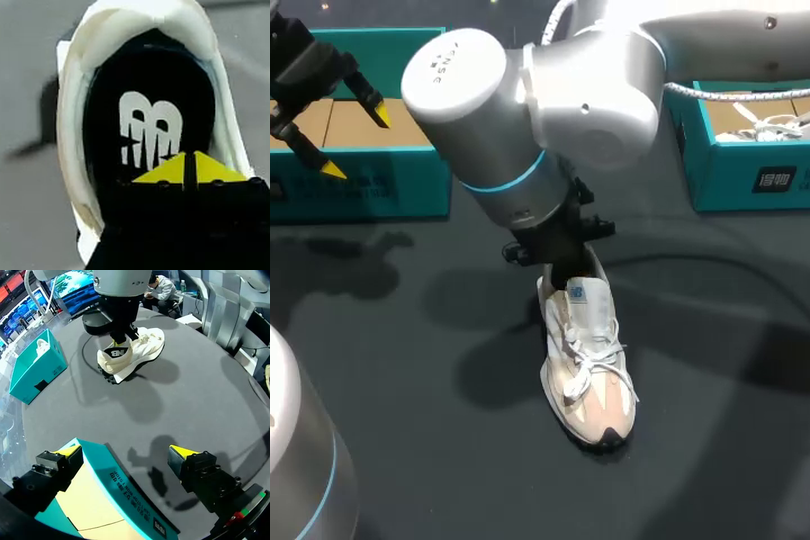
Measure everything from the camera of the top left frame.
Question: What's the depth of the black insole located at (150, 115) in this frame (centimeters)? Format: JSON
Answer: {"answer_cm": 11.5}

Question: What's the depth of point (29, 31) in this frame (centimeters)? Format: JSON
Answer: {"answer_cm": 17.5}

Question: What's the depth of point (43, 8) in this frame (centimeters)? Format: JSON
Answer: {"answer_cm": 17.3}

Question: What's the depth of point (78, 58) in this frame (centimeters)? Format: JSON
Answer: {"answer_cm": 9.8}

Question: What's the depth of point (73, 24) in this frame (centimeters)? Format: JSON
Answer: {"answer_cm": 17.9}

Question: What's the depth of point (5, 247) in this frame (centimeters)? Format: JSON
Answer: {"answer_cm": 20.2}

